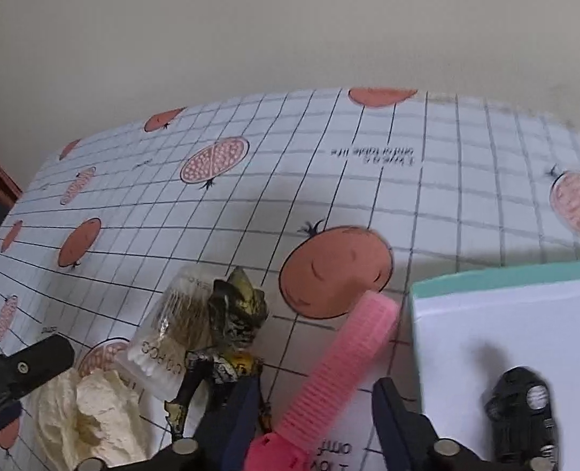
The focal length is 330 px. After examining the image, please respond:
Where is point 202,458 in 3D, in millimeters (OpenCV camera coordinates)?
(-23, 55, 67)

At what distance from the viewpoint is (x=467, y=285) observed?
14.3 cm

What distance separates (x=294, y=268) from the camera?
0.206 metres

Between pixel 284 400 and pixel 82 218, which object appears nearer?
pixel 284 400

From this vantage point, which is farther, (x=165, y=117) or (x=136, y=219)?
(x=165, y=117)

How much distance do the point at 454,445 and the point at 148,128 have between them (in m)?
0.481

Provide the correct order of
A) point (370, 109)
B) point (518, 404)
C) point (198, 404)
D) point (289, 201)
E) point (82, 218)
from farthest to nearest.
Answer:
point (82, 218)
point (370, 109)
point (289, 201)
point (198, 404)
point (518, 404)

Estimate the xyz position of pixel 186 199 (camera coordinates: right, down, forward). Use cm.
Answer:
(-9.2, -3.4, 28.5)

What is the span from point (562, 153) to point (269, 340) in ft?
0.918

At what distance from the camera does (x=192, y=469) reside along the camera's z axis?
0.209ft

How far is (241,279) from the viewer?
15.1 cm

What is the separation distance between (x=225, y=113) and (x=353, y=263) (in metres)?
0.260

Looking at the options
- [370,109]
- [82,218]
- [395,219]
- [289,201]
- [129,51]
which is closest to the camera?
[395,219]

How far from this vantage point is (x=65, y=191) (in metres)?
0.420

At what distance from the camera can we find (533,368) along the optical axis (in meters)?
0.123

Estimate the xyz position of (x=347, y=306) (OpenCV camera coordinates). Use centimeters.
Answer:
(3.3, 4.0, 18.0)

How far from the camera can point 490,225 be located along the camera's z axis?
0.605 feet

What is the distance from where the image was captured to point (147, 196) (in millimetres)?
314

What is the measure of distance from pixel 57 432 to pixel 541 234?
33.6 centimetres

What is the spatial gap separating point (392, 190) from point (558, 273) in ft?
0.411

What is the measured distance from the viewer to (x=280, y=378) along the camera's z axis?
16.6 centimetres

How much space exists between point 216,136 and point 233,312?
0.817 feet

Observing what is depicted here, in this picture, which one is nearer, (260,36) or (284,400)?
(284,400)
